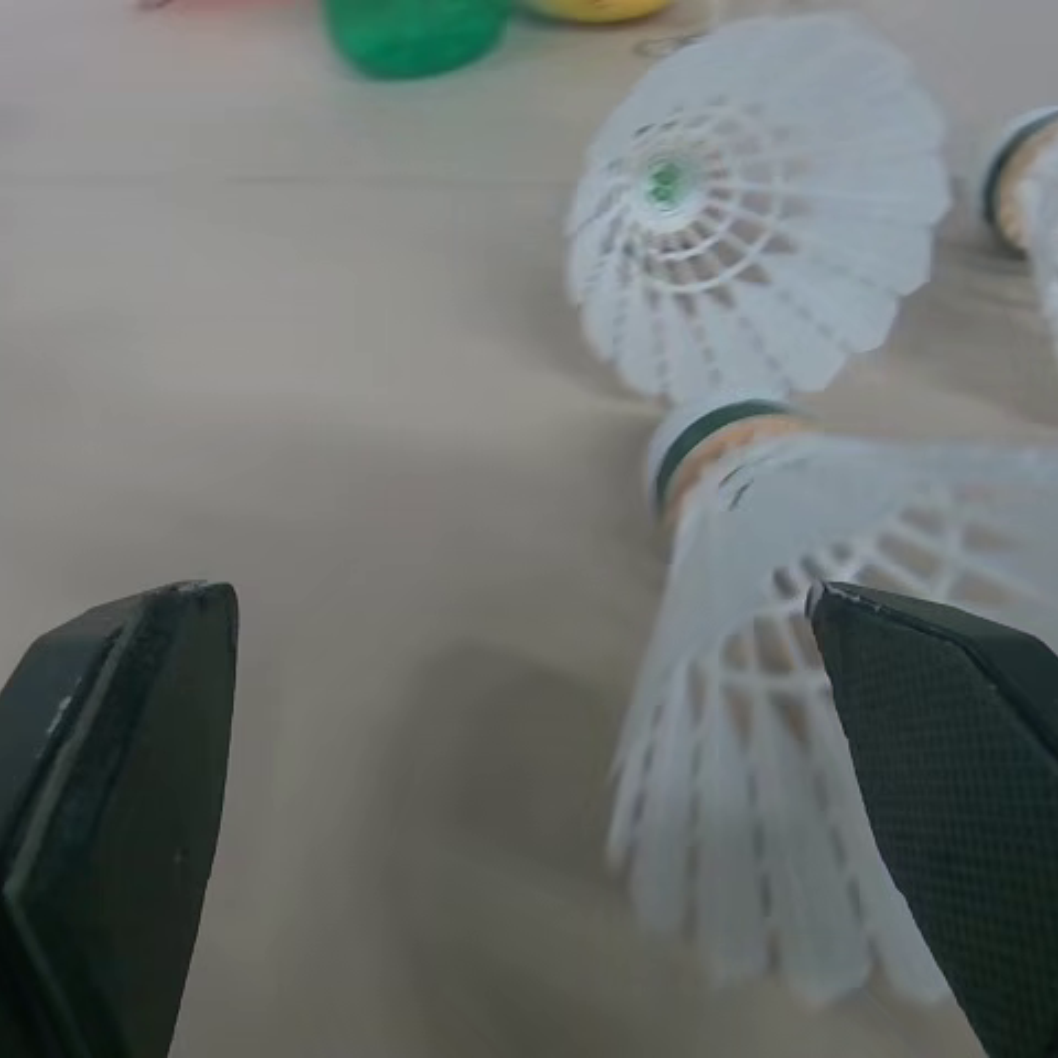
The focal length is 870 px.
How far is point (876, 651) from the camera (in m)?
0.088
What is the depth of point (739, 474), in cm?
12.3
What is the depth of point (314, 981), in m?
0.089
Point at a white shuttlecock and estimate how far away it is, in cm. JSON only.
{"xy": [761, 197], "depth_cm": 16.9}
